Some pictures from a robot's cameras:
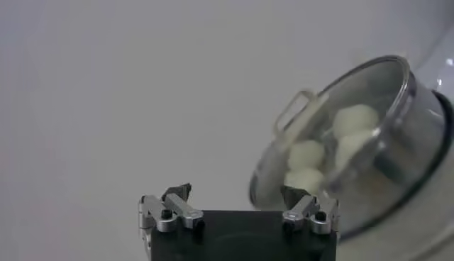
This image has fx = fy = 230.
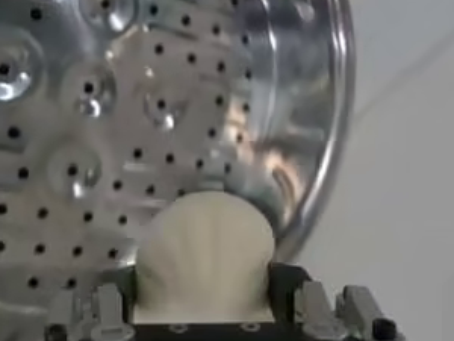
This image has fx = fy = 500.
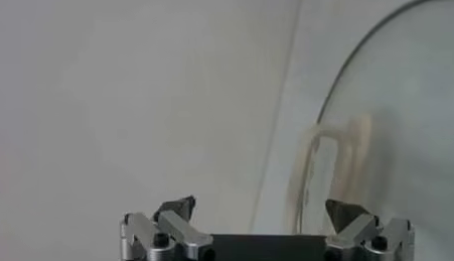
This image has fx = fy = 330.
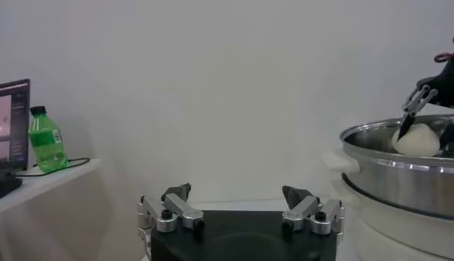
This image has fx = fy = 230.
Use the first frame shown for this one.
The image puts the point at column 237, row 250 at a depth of 5.0 in.
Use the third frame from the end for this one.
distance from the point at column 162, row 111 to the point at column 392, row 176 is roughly 11.7 in
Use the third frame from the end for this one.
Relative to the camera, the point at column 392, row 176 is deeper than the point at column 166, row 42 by 8.2 in.
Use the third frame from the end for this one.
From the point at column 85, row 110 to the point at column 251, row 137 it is 5.0 in.
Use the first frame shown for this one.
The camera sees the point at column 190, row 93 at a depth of 23.3 in.
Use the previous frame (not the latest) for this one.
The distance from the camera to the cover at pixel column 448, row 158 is 7.8 in.
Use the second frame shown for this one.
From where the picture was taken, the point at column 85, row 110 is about 12.0 in away.
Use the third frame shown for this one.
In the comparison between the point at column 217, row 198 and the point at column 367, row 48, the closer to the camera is the point at column 367, row 48.
